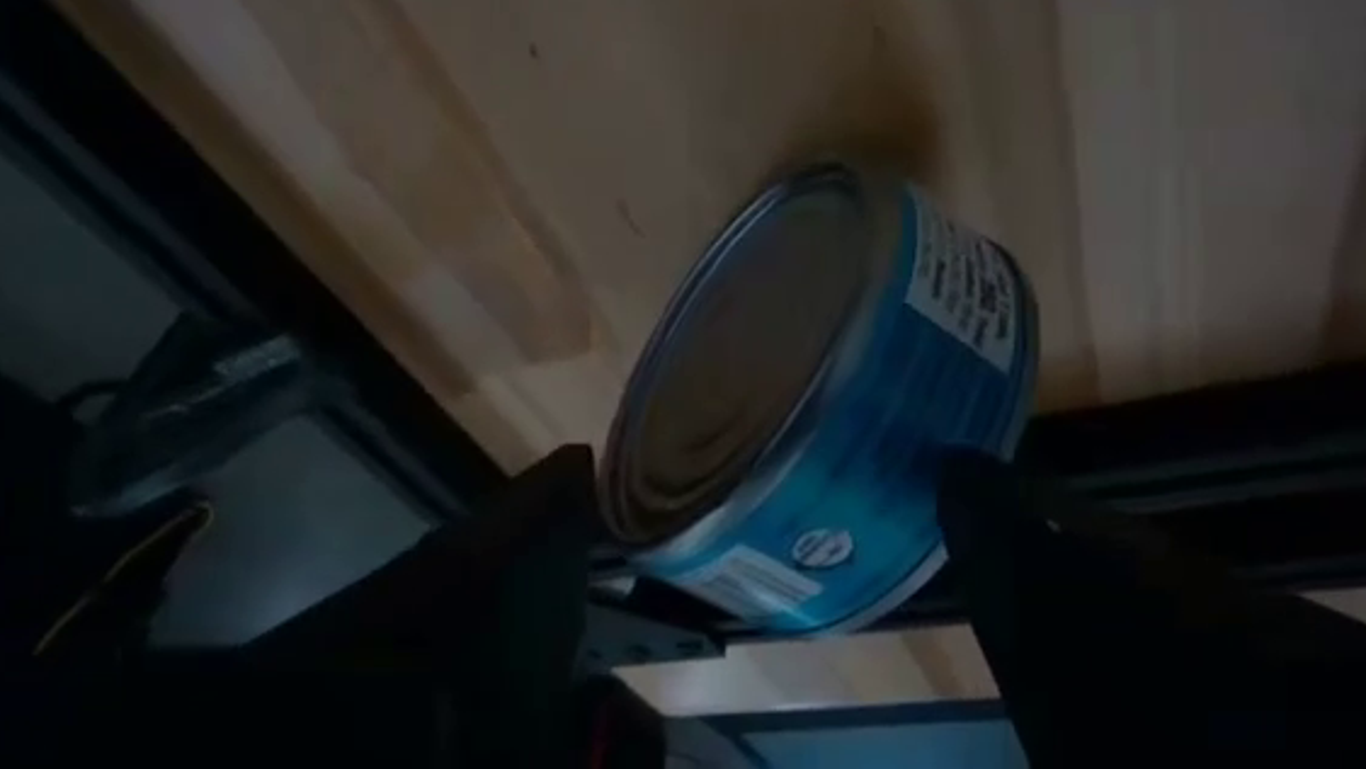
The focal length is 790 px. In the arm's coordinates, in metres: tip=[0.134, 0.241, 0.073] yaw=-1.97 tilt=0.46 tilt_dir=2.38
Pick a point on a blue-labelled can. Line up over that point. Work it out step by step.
Blue-labelled can: pixel (818, 399)
Spot straight below the gripper: (781, 477)
Error right in the image ≈ 0.004 m
Error up in the image ≈ 0.014 m
Image right, in the arm's axes = (cos(yaw), sin(yaw)) = (cos(-1.97), sin(-1.97)) = (-0.389, -0.921)
Image up, in the arm's axes = (-sin(yaw), cos(yaw)) = (0.921, -0.389)
Move = error right × image right + error up × image up = 0.004 × (-0.389, -0.921) + 0.014 × (0.921, -0.389) = (0.011, -0.009) m
New position = tip + move = (0.134, 0.241) + (0.011, -0.009) = (0.145, 0.232) m
Distance to move = √(0.011² + (-0.009)²) = 0.014 m
Lined up before the move (within 0.02 m)? 0.014 < 0.02, so yes
